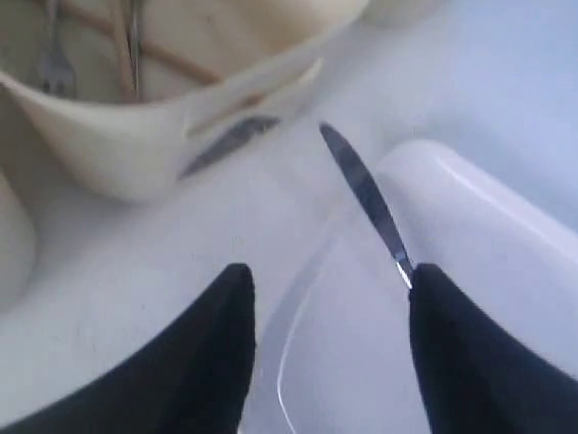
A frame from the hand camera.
> In Hebrew reading order, which of the fork at (56, 59) or the knife at (360, 193) would be read last?
the fork
> Suppose the left side of the image were blacked out. Would the fork at (56, 59) be hidden?
yes
